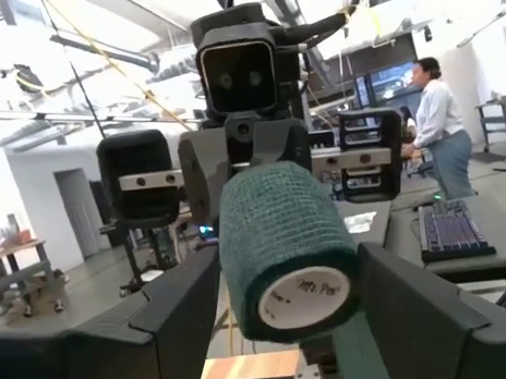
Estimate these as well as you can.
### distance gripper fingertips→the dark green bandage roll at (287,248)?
0.6 centimetres

